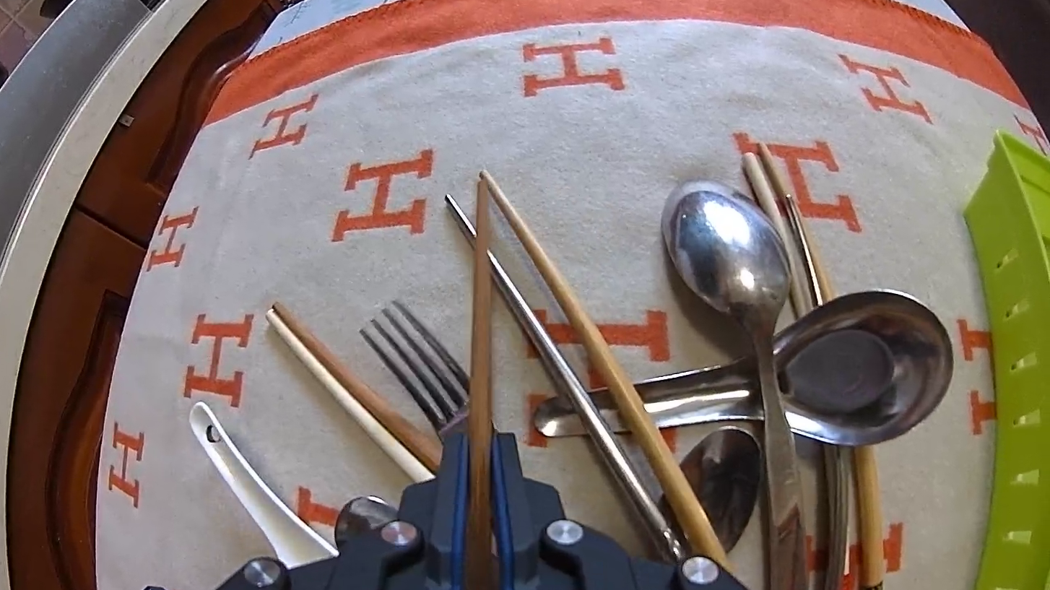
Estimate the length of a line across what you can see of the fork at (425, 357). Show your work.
Physical size ≈ 2.1 cm
Edges: (397, 381), (442, 345)
Size in the image = sqrt((442 - 397)^2 + (381 - 345)^2) = 58 px
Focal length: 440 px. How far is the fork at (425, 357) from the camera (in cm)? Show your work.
Depth = focal length * physical size / size in the image = 440 * 2.1 / 58 = 15.9 cm
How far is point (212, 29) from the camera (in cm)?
33.7
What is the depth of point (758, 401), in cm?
11.1
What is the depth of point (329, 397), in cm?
16.1
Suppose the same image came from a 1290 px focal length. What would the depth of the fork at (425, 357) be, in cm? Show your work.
Depth = focal length * physical size / size in the image = 1290 * 2.1 / 58 = 46.7 cm
